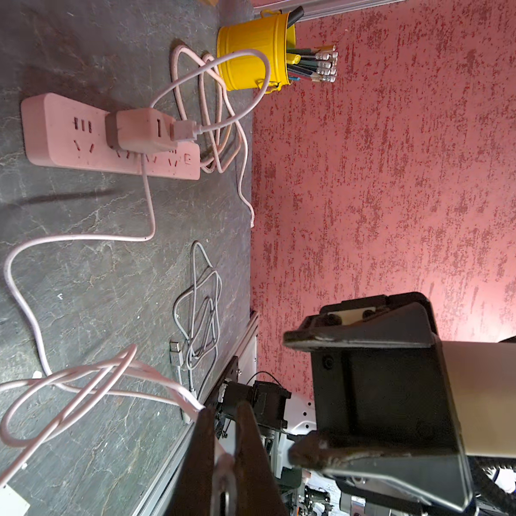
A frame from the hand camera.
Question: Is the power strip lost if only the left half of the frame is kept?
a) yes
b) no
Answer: b

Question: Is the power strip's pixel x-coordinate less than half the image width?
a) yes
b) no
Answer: a

